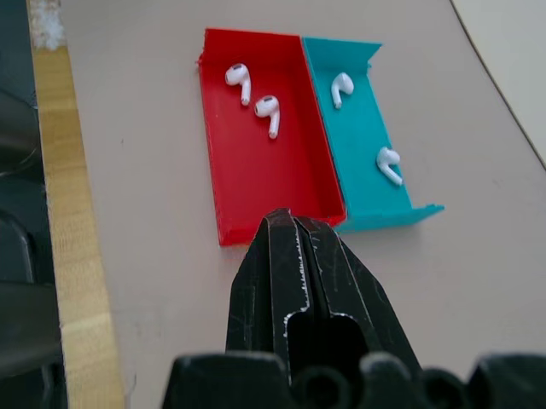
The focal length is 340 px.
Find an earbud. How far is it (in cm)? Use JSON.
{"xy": [237, 76], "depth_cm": 24.6}
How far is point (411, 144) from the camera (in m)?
0.275
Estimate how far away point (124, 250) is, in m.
0.192
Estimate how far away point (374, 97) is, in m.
0.286
